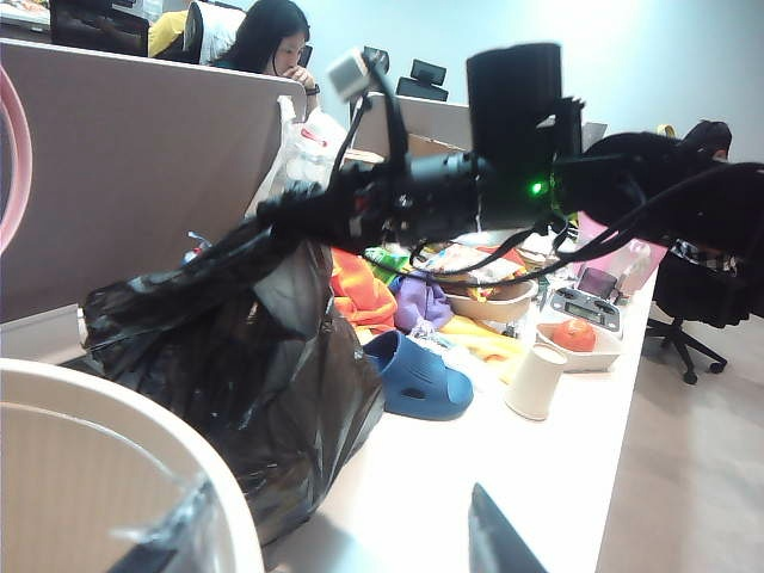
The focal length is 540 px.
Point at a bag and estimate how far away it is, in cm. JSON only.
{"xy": [239, 358], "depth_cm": 42.2}
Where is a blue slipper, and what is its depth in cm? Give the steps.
Pixel: (418, 382)
Edge pixels: (392, 414), (431, 351)
Span in the image = sqrt((431 - 392)^2 + (414 - 351)^2) = 74 px
Physical span: about 10.6 cm
Depth = focal length * physical span / span in the image = 540 * 10.6 / 74 = 77.4 cm
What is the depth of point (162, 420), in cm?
25.0
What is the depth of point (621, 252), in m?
1.310
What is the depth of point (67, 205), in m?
0.634
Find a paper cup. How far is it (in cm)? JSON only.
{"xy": [534, 382], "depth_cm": 80.5}
